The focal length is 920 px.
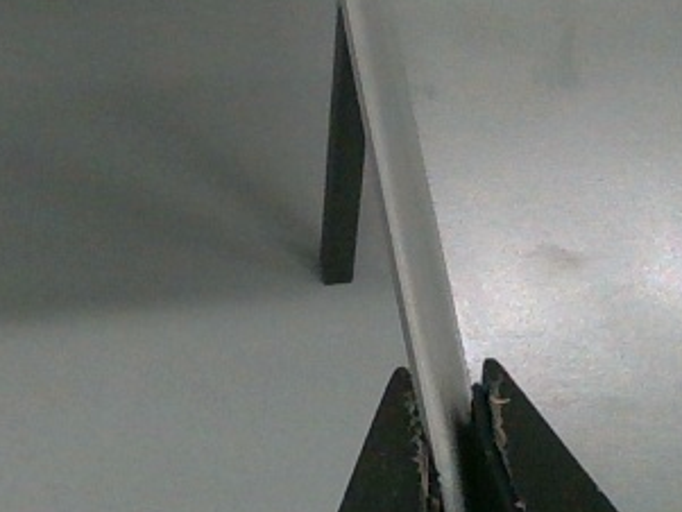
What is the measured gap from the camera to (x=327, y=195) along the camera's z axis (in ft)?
3.52

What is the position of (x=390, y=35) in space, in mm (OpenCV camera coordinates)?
(7, -30, 124)

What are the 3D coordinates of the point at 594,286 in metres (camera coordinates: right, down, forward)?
(0.031, 0.004, 0.112)

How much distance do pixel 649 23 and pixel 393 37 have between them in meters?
0.04

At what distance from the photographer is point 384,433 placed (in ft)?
0.28

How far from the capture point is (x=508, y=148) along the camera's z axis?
0.394ft

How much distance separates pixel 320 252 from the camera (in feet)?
3.79

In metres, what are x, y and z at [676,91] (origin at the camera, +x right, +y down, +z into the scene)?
(0.048, -0.024, 0.128)

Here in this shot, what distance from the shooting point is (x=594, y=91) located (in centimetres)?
12.6

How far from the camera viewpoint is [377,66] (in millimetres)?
103

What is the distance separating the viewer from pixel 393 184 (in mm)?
98

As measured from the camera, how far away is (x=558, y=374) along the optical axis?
10.6cm

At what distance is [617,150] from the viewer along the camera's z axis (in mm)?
122

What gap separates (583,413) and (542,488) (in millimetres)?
29
